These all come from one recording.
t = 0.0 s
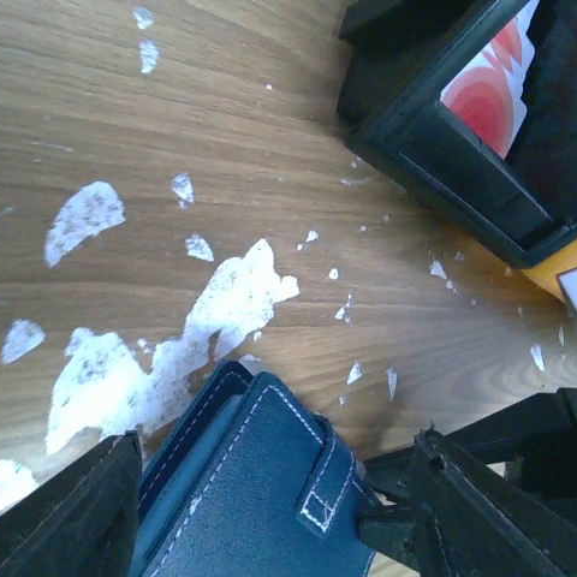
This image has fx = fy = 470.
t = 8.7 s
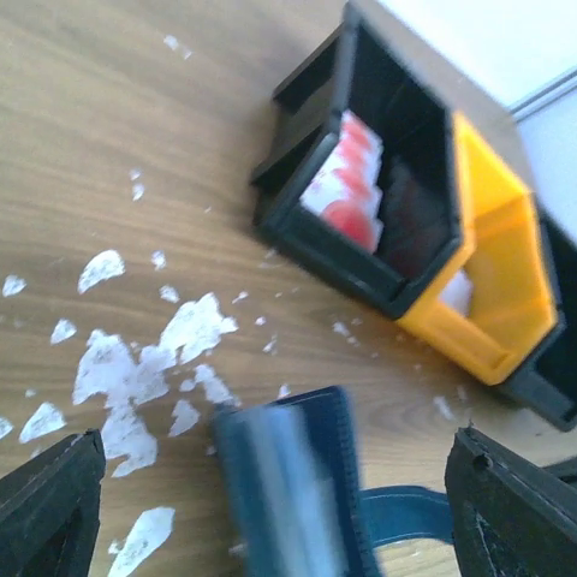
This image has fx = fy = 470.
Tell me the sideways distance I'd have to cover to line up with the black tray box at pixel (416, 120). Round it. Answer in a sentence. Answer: Seen from the wrist camera, the black tray box at pixel (416, 120) is offset from the fingertips by 0.12 metres to the right.
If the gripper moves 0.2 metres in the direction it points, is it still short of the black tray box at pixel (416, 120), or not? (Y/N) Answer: Y
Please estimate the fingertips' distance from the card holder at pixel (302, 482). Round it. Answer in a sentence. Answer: The gap between the jaw tips and the card holder at pixel (302, 482) is about 0.08 metres.
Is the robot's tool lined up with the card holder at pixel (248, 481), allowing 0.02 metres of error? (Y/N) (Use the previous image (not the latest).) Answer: N
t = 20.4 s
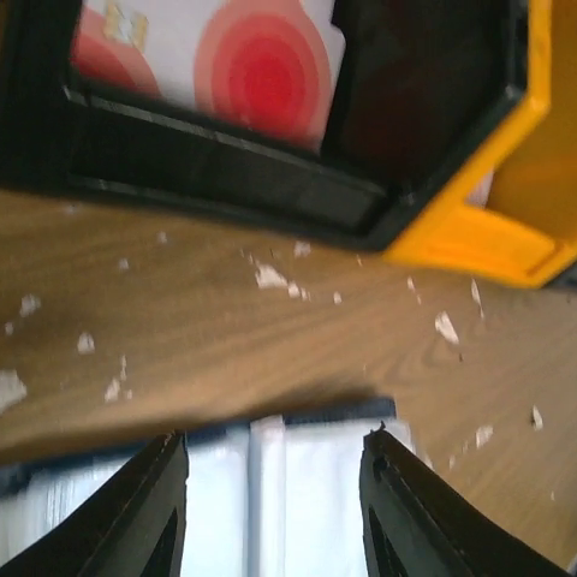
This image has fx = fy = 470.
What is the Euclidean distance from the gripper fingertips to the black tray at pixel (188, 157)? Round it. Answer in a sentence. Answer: Distance from the claw tips to the black tray at pixel (188, 157) is estimated at 0.07 metres.
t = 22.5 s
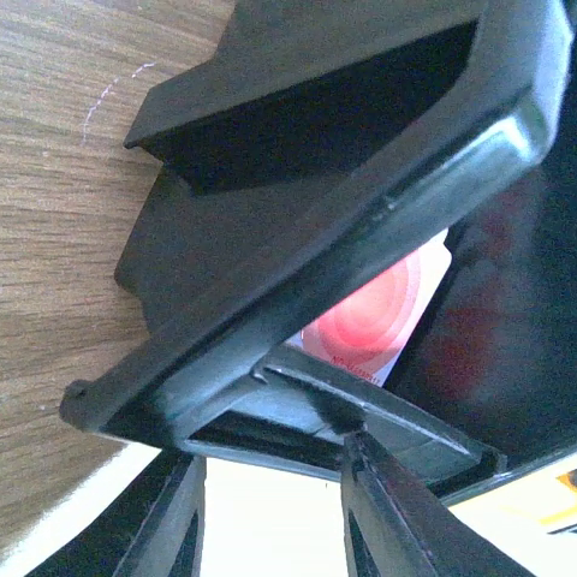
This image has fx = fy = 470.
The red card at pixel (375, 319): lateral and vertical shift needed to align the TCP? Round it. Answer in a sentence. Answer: Aiming the tool tip at the red card at pixel (375, 319) without moving forward requires 0.03 metres to the right and 0.01 metres up.
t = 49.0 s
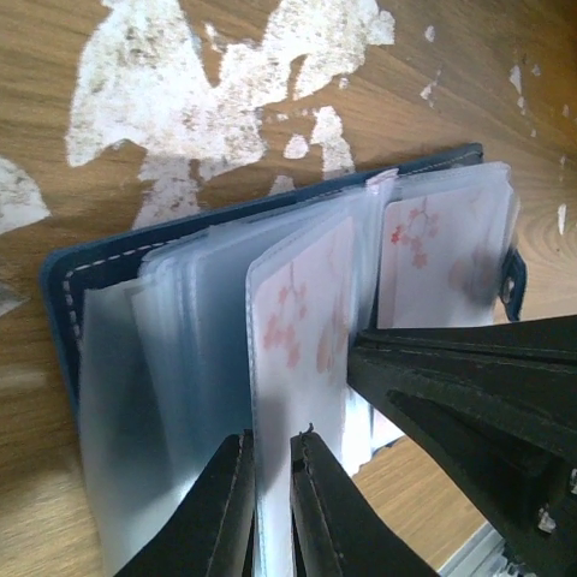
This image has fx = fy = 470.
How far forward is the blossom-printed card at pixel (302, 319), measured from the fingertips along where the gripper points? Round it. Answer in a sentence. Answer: Looking down the gripper's axis, the fingertips are behind the blossom-printed card at pixel (302, 319) by 0.02 metres.
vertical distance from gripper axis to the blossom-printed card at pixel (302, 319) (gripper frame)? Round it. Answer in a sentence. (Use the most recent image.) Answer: From the hand camera's perspective, the blossom-printed card at pixel (302, 319) is offset from the gripper centerline by 0.02 metres up.
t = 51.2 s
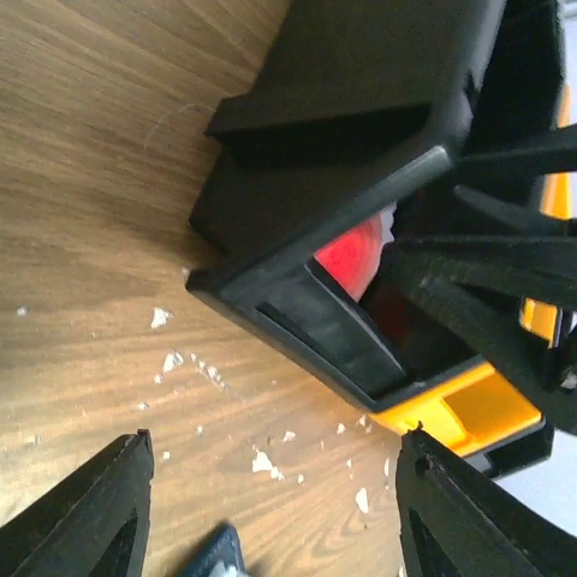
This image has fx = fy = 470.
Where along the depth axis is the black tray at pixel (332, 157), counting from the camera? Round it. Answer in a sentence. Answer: Along the camera's viewing axis, the black tray at pixel (332, 157) is 0.12 metres out.
